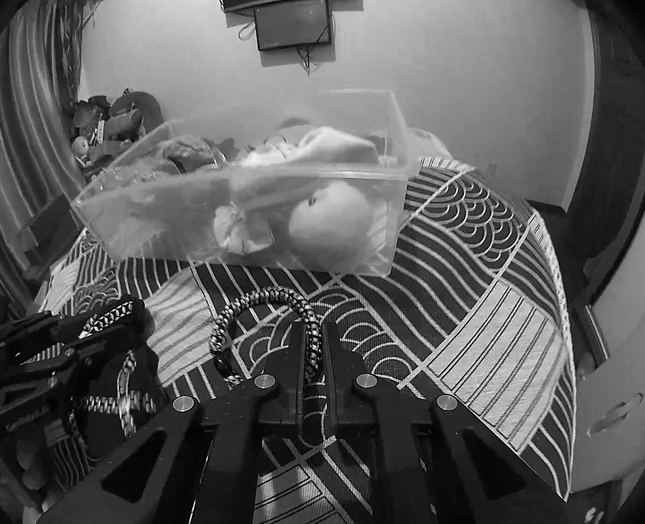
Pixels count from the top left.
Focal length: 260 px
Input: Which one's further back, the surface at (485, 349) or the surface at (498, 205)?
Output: The surface at (498, 205).
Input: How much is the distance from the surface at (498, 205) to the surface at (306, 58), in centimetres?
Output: The distance is about 142.8cm.
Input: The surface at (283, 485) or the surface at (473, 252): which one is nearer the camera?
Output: Looks like the surface at (283, 485).
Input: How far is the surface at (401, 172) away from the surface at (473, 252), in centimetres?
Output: I'd say 8.8cm.
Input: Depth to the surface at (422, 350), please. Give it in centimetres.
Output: Estimated at 12.1cm.
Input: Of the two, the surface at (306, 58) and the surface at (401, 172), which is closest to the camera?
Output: The surface at (401, 172) is nearer.
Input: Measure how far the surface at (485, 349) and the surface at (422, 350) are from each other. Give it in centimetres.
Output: roughly 3.6cm
